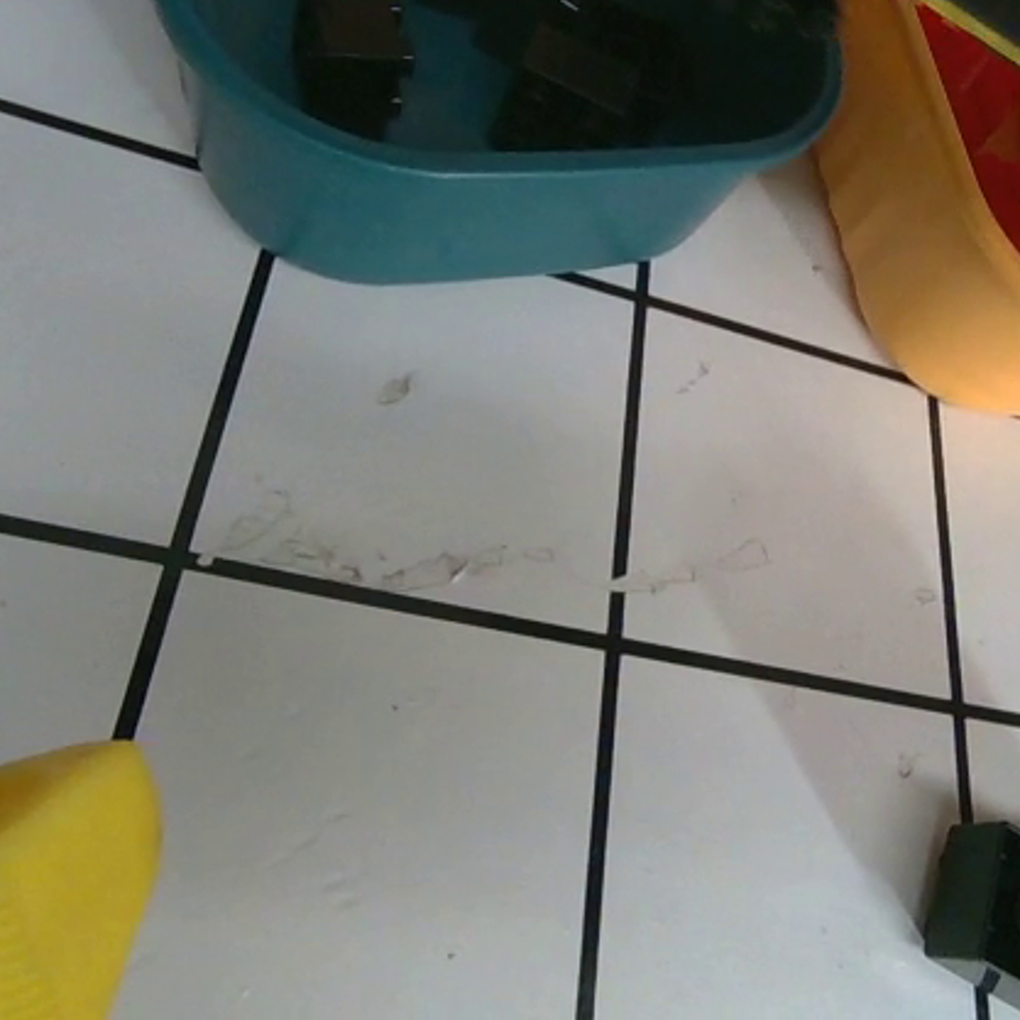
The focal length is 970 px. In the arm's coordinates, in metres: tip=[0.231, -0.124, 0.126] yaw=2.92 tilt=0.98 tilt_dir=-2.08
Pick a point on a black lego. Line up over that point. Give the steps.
Black lego: at (1006, 945)
Where the gripper would land: (369, 854)
Error right in the image: about 0.136 m
Error up in the image: about -0.017 m
Image right, in the arm's axes = (cos(yaw), sin(yaw)) = (cos(2.92), sin(2.92)) = (-0.976, 0.220)
Image up, in the arm's axes = (-sin(yaw), cos(yaw)) = (-0.220, -0.976)
Move = error right * image right + error up * image up = 0.136 * (-0.976, 0.220) + (-0.017) * (-0.220, -0.976) = (-0.129, 0.047) m
Target = tip + move = (0.231, -0.124) + (-0.129, 0.047) = (0.102, -0.077) m
Length of the move = sqrt((-0.129)^2 + 0.047^2) = 0.137 m
Lined up before moving (within 0.02 m)? 0.137 >= 0.02, so no
